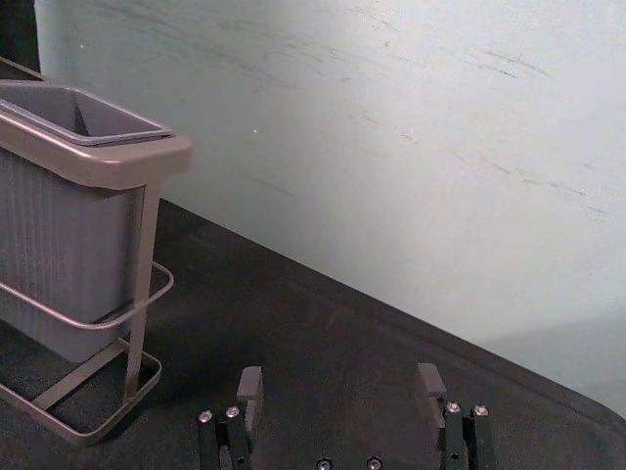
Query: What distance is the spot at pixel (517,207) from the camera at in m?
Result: 0.614 metres
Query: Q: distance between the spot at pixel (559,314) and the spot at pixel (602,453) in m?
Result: 0.381 metres
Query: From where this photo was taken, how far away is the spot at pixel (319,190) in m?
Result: 0.717 metres
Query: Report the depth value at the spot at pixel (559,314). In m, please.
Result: 0.656 metres
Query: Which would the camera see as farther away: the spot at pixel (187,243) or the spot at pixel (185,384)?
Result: The spot at pixel (187,243)
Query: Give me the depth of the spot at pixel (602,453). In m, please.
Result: 0.324 metres
